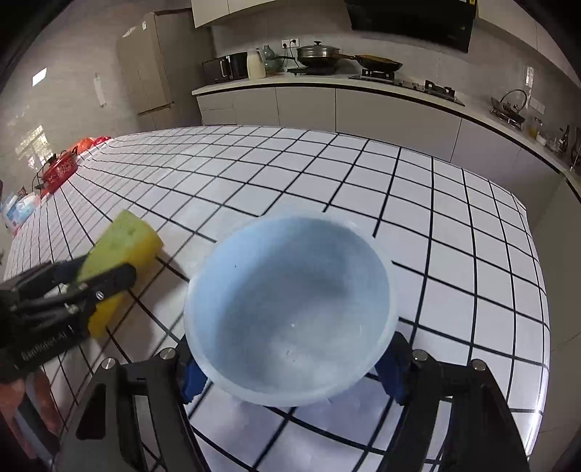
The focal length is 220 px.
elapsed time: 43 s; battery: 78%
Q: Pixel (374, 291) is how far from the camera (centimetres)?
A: About 9.0 centimetres from the camera.
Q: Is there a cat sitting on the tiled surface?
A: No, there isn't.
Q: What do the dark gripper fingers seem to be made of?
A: They seem to be made of black plastic.
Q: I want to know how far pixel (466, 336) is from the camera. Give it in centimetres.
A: Depth: 10.1 centimetres.
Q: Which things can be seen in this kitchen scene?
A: A light blue round container, a yellow object, black gripper fingers, a white tiled surface, pans, a stove and cabinets.
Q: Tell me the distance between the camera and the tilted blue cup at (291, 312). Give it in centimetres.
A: I'd estimate 11.3 centimetres.
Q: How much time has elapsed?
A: The elapsed time is 43 s.
